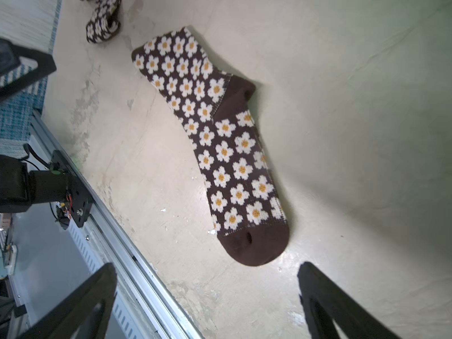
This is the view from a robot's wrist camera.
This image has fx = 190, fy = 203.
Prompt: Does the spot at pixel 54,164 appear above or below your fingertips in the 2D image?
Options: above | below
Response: above

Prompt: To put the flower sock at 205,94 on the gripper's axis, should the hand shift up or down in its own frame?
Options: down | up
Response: up

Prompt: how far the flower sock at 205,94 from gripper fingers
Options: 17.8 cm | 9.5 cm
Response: 17.8 cm

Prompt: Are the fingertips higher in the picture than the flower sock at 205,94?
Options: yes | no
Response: no

